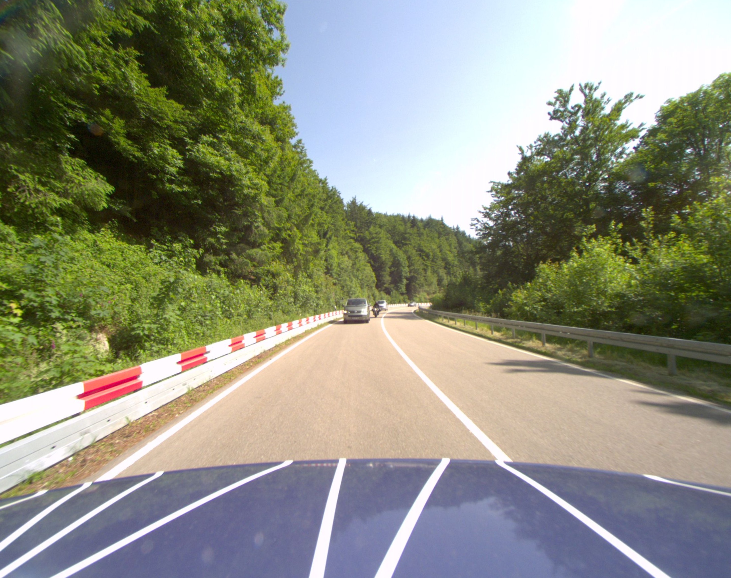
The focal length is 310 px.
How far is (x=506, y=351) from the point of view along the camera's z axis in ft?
34.0

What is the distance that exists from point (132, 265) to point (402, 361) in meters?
8.72

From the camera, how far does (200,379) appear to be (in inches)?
221

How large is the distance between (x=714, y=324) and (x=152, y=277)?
51.3 feet

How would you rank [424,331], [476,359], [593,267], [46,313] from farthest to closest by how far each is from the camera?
[424,331] → [593,267] → [476,359] → [46,313]

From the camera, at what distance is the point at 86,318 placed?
580 cm

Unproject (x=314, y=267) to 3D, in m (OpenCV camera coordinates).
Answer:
(-5.78, -2.27, 33.52)

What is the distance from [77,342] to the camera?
5250 millimetres

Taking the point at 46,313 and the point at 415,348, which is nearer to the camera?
the point at 46,313

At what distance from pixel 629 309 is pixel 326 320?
17.5m

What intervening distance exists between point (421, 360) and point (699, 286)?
7.68m

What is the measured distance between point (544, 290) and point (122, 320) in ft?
61.3

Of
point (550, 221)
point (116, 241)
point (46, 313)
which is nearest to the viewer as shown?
point (46, 313)

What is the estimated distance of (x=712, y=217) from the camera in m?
9.56

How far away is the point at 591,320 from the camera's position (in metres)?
12.3

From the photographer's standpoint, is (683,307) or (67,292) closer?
(67,292)

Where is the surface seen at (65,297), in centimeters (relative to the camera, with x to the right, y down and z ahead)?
(-598, 16, 562)

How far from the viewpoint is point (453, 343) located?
12467 millimetres

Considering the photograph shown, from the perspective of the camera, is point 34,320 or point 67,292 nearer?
point 34,320

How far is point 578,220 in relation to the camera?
28723mm

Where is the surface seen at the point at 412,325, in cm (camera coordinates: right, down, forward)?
(309, 256, 2113)

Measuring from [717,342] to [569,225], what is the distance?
24.7 meters

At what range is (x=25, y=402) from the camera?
11.6 ft
